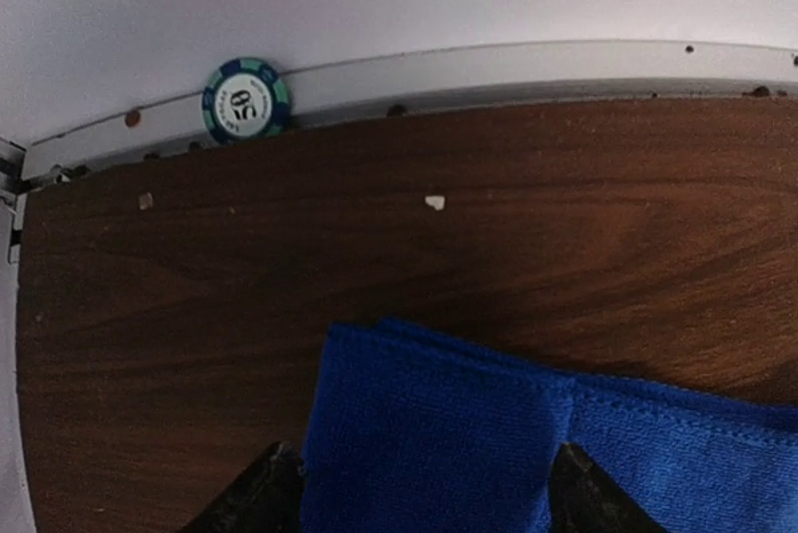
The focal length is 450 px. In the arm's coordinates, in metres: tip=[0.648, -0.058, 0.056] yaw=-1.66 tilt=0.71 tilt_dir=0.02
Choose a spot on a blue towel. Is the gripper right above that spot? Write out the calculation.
Blue towel: at (438, 430)
Where the gripper would land: (426, 462)
Gap right in the image ≈ 0.003 m
Gap up in the image ≈ 0.008 m
Image right, in the arm's axes = (cos(yaw), sin(yaw)) = (cos(-1.66), sin(-1.66)) = (-0.089, -0.996)
Image up, in the arm's axes = (-sin(yaw), cos(yaw)) = (0.996, -0.089)
Move = gap right × image right + gap up × image up = 0.003 × (-0.089, -0.996) + 0.008 × (0.996, -0.089) = (0.008, -0.004) m
Target = tip + move = (0.648, -0.058) + (0.008, -0.004) = (0.656, -0.062) m
Length of the move = √(0.008² + (-0.004)²) = 0.009 m
Lined up (within 0.02 m)? 0.009 < 0.02, so yes
